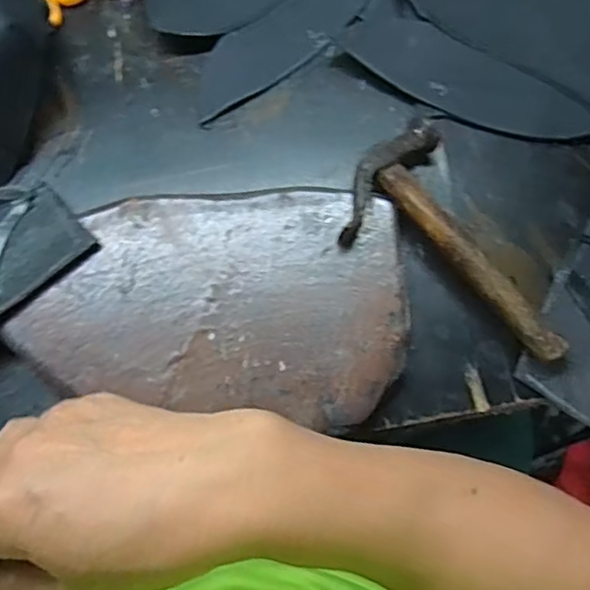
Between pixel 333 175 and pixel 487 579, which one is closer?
pixel 487 579

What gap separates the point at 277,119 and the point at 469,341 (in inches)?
8.76

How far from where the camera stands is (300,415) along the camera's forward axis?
1.270 ft

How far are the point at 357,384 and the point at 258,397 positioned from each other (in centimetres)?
6.4

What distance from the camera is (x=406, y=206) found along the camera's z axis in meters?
0.424

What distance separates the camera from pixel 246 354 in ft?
1.316

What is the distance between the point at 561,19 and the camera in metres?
0.471

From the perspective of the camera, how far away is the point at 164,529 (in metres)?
0.215

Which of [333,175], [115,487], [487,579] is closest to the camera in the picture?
[115,487]

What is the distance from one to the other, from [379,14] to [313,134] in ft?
0.388

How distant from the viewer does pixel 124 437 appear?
0.235m

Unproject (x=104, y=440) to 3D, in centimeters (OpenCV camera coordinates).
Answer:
(-7.3, 5.5, 23.4)

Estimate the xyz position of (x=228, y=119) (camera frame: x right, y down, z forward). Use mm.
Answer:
(-54, -140, 473)

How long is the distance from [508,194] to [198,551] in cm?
35.6

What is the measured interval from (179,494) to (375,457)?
8.5 centimetres

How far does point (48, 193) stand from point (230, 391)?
0.200 meters

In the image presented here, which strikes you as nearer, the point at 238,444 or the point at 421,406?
the point at 238,444

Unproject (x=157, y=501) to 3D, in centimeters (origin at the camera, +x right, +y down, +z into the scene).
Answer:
(-4.9, 7.2, 21.8)

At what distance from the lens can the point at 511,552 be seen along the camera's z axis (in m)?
0.259

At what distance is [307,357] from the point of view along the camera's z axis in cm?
40.1

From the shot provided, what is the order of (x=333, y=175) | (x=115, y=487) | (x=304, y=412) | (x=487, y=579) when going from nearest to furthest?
(x=115, y=487)
(x=487, y=579)
(x=304, y=412)
(x=333, y=175)

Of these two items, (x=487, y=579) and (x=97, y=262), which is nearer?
(x=487, y=579)

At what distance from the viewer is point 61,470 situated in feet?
0.734
